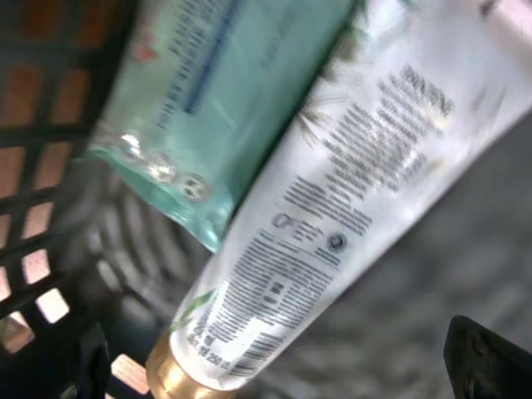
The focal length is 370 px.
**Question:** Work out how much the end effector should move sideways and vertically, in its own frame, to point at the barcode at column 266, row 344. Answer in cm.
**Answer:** 0.5 cm to the left / 4.7 cm down

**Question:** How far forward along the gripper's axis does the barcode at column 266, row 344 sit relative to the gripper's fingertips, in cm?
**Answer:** 4.3 cm

